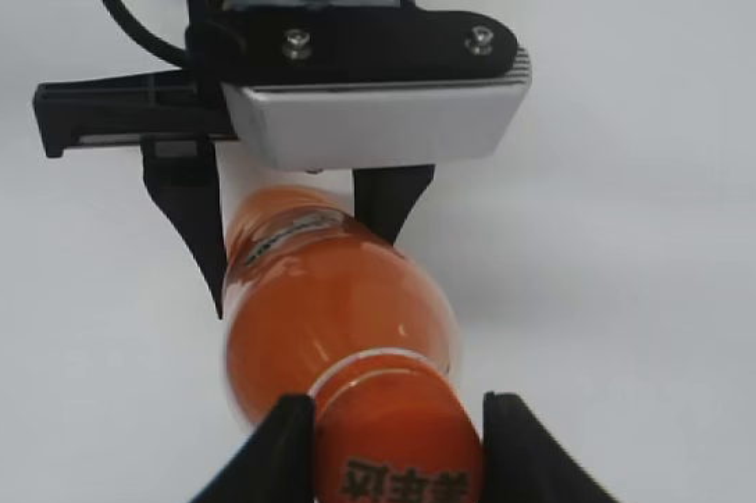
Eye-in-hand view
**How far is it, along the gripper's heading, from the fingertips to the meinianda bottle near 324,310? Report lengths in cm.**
2.8 centimetres.

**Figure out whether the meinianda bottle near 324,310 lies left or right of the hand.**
Left.

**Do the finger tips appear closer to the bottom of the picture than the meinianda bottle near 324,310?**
Yes.

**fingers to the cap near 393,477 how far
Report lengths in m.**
0.014 metres.

